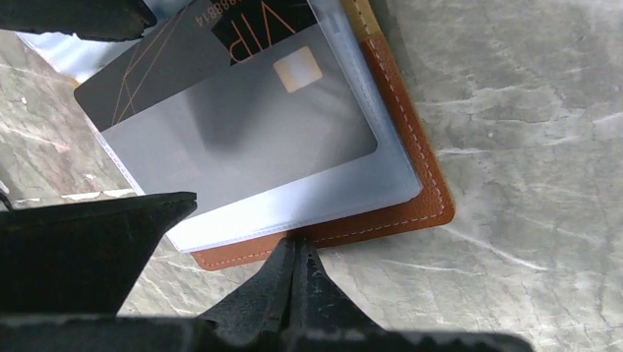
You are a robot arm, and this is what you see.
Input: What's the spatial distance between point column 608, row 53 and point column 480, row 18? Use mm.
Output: 28 mm or so.
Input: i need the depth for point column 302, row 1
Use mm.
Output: About 100 mm from the camera.
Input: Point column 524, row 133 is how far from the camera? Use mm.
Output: Estimated at 107 mm.
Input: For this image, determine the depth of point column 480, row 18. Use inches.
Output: It's roughly 3.9 in from the lens.
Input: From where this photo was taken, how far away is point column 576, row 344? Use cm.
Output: Depth: 13.3 cm.
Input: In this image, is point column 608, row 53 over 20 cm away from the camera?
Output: no
